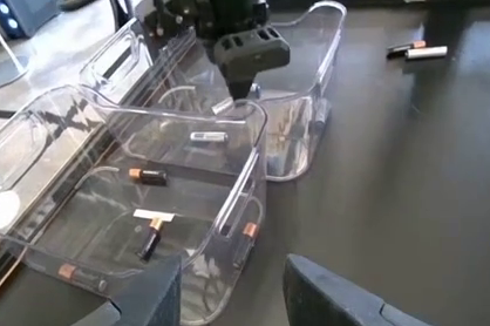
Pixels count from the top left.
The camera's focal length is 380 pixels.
Prompt: Which would be the incorrect pick if the instruction was 'take the one on the left in this view', the black-and-copper battery @ (144, 252) or the dark battery @ (246, 239)?
Response: the dark battery

Prompt: If this photo were printed on clear film and viewed from the back, would the black-and-copper battery @ (144, 252) be on the left or right of the dark battery @ (246, 239)?
Response: right

